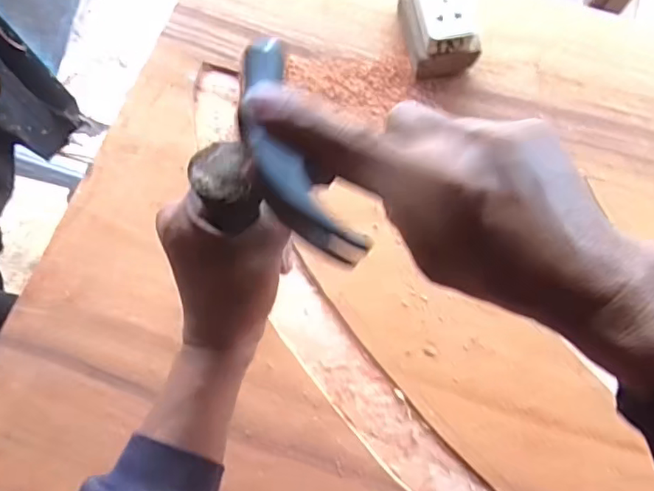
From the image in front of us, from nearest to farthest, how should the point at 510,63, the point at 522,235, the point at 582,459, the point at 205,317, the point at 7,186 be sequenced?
the point at 522,235 < the point at 205,317 < the point at 582,459 < the point at 510,63 < the point at 7,186

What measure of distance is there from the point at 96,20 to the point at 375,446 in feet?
5.242

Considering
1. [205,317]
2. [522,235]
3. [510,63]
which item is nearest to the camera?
[522,235]

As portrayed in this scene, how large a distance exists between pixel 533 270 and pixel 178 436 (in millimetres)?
217

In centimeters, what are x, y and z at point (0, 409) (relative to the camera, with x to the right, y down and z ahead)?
(-25.8, 12.9, 44.1)

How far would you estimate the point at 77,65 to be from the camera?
1.576 metres

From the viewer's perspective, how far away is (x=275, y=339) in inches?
18.15

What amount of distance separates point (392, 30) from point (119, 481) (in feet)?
1.484

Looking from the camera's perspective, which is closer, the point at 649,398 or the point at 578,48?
the point at 649,398

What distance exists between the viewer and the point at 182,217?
0.314 m

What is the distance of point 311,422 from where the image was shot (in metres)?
0.440

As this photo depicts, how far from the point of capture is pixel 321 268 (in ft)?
1.569

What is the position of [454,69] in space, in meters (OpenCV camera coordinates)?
(0.120, -0.166, 0.520)

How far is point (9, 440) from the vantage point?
0.434 m

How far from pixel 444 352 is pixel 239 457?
0.182 metres

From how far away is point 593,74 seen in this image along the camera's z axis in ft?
1.731

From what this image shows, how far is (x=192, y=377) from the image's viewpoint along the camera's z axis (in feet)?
1.098

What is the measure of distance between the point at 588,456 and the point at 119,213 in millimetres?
434

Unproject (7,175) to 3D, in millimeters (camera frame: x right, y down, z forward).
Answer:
(-409, -90, 707)

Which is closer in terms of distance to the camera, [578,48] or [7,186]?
[578,48]

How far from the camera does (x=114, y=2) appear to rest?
5.323ft

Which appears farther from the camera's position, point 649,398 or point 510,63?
point 510,63

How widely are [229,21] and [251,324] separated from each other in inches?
13.65
